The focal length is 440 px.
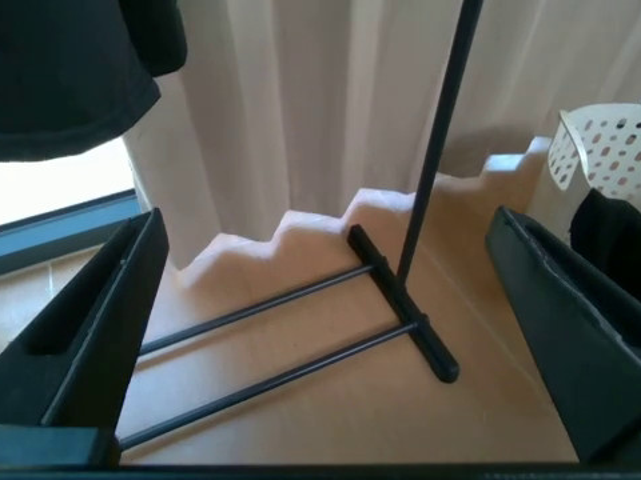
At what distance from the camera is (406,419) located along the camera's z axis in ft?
2.561

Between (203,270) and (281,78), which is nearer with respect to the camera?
(281,78)

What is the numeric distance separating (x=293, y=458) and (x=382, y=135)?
0.694 meters

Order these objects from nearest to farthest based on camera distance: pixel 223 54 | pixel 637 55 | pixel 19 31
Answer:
pixel 19 31 → pixel 223 54 → pixel 637 55

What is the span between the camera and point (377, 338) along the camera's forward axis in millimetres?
872

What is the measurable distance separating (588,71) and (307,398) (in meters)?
1.050

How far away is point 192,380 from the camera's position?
812mm

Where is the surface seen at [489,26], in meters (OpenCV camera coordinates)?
(0.339, -0.433, 0.893)

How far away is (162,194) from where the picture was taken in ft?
2.593

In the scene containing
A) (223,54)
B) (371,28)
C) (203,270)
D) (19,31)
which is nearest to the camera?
(19,31)

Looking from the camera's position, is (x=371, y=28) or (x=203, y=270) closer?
(x=371, y=28)

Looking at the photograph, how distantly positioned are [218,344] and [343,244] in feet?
1.241

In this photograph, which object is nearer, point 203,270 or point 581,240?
point 581,240

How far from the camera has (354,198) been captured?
3.784ft

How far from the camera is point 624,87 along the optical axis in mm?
1241

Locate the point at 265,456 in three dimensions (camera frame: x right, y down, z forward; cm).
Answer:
(-9.4, 36.7, 72.8)

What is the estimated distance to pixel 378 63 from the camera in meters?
0.880

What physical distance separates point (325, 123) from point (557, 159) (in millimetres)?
427

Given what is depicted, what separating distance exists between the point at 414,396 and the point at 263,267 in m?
0.423

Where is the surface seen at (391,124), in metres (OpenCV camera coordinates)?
(0.158, -0.258, 0.983)

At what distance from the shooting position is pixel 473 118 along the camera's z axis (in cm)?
104.6

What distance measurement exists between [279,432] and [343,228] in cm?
50.8

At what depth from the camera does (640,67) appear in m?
1.205
